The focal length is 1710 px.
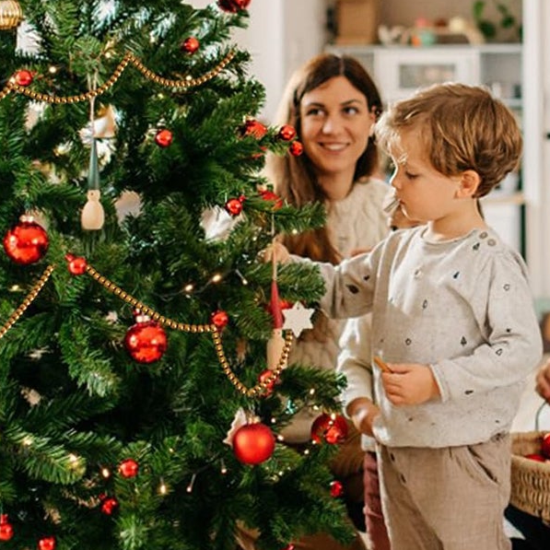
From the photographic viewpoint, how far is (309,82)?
3.32 meters

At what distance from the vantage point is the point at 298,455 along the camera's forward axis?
241cm

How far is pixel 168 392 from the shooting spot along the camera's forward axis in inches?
95.0

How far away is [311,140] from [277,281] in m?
0.87

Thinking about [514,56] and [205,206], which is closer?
[205,206]

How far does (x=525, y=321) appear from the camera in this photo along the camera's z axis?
2558 millimetres

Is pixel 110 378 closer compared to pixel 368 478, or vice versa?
pixel 110 378

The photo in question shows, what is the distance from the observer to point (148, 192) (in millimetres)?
2430

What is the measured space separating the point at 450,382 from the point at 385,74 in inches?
141

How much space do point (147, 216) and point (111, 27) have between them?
0.89 feet

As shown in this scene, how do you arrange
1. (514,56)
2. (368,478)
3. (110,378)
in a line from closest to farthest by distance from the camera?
(110,378) → (368,478) → (514,56)

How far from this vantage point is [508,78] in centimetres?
606

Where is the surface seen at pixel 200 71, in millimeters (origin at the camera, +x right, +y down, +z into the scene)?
(-105, -288, 2412)

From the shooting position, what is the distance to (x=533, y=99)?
231 inches

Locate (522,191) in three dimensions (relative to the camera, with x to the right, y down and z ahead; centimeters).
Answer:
(85, -29, 596)

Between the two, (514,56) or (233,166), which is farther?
(514,56)

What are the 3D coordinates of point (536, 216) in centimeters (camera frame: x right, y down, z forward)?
(89, -20, 590)

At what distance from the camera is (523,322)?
8.38 ft

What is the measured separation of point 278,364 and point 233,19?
0.50 metres

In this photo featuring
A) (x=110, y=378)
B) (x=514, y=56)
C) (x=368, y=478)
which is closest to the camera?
(x=110, y=378)

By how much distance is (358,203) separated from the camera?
3.31 meters

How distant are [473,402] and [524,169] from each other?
3.45 meters

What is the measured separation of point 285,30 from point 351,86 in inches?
96.1
